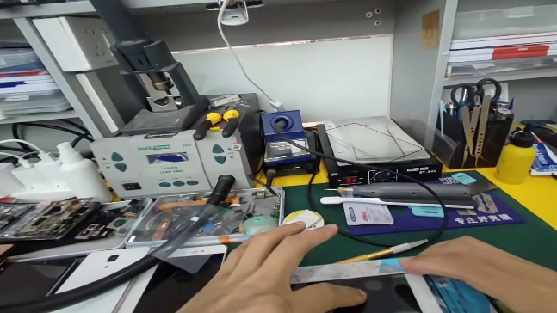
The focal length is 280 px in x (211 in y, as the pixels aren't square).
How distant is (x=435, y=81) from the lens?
1.215 ft

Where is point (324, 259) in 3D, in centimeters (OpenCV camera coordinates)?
(4.9, 13.7, 30.2)

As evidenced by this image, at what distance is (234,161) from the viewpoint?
0.383 metres

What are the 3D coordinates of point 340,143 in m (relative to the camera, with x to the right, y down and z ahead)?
(0.100, -0.029, 0.436)

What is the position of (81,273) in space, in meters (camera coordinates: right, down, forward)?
(-0.195, 0.151, 0.325)

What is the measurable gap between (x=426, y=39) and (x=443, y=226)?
33.7 cm

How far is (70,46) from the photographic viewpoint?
0.360m

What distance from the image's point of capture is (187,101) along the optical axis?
40.7 cm

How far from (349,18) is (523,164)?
16.71 inches

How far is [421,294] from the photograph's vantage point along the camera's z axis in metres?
0.218

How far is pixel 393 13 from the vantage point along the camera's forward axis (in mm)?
440

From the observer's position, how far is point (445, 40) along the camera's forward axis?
32.6 cm

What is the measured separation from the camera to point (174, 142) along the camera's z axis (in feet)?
1.207

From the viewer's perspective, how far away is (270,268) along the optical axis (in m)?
0.200

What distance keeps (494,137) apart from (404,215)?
0.705ft
